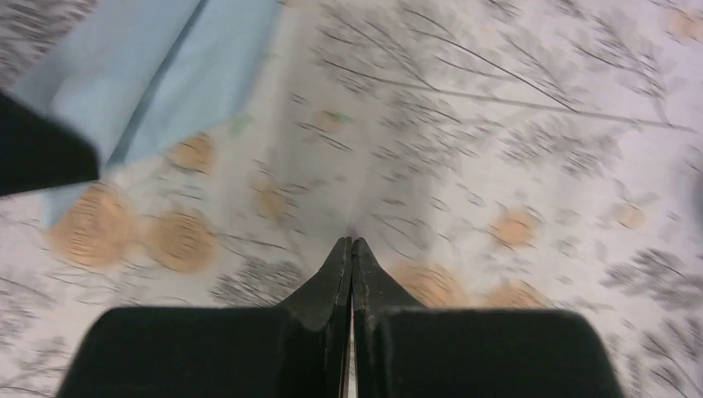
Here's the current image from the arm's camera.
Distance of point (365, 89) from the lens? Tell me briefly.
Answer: Depth: 144 millimeters.
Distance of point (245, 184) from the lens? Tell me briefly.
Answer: Depth: 150 millimeters.
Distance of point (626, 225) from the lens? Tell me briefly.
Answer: Depth: 150 millimeters.
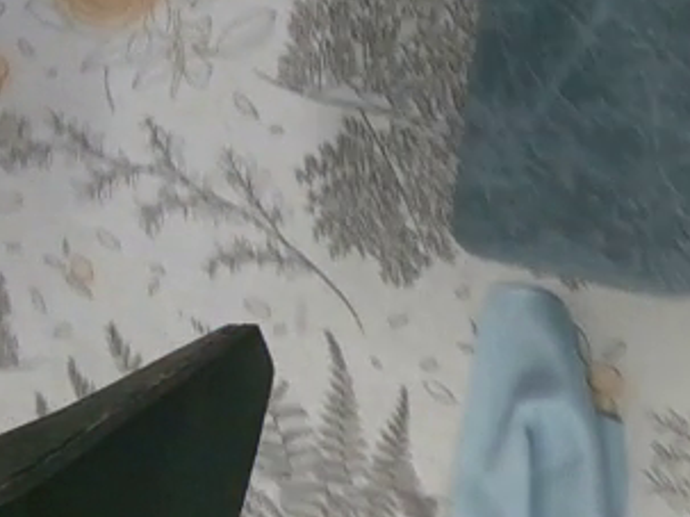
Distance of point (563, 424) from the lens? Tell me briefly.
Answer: Depth: 261 millimeters.
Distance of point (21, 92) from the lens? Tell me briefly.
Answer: Depth: 319 millimeters.
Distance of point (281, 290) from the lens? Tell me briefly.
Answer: Depth: 300 millimeters.
